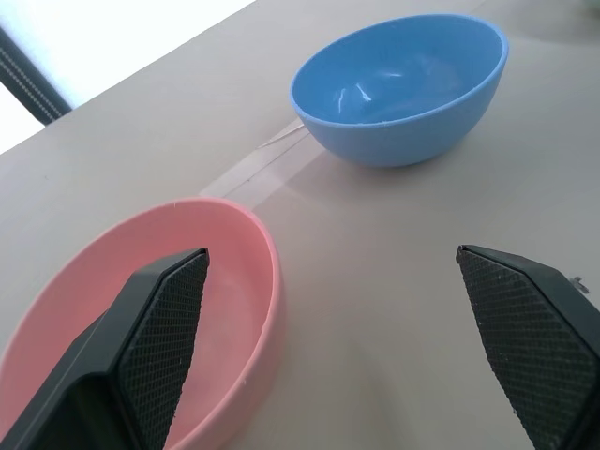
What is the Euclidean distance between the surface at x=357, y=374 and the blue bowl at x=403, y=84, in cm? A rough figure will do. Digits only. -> 23
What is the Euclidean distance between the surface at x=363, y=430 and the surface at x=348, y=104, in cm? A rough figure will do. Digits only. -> 24
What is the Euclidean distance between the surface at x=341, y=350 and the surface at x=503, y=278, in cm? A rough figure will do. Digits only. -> 12
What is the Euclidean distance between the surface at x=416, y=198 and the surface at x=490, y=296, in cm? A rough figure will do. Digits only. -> 16
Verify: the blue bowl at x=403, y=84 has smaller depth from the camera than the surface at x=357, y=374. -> Nope.
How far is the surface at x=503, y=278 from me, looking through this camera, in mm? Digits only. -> 80
